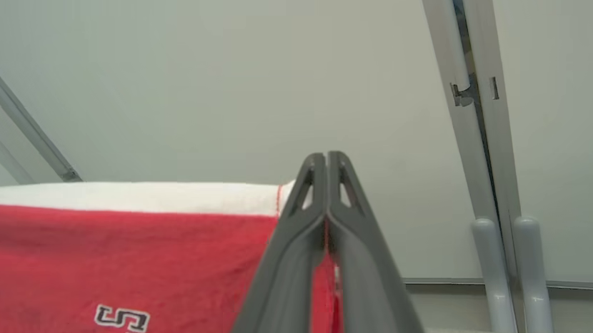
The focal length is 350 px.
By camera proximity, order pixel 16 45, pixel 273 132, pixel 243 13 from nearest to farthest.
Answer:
pixel 243 13 < pixel 273 132 < pixel 16 45

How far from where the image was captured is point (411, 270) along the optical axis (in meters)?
0.741

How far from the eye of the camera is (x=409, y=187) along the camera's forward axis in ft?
2.068

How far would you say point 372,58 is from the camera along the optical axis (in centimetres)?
51.9

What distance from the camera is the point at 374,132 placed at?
59.1 cm

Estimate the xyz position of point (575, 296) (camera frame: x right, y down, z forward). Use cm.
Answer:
(50.0, 23.5, 62.8)

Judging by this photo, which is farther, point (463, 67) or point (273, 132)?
point (273, 132)

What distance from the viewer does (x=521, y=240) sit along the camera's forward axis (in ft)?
1.932

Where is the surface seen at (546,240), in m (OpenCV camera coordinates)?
(0.418, 0.125, 0.585)

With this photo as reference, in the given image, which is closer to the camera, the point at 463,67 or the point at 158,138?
the point at 463,67

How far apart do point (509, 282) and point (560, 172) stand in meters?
0.264

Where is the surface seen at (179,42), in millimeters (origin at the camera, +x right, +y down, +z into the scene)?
(-206, -220, 624)

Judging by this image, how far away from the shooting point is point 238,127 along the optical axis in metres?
0.695

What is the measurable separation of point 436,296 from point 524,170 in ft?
1.197

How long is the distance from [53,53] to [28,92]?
0.175 metres

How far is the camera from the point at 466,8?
43.2 cm

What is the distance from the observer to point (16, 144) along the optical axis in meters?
0.862

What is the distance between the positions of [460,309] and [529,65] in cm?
54.9

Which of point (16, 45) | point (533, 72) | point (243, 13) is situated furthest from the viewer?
point (16, 45)

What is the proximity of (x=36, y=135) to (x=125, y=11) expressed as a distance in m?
0.493

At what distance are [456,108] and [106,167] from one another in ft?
2.764

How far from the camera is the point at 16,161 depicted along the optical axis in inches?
33.78
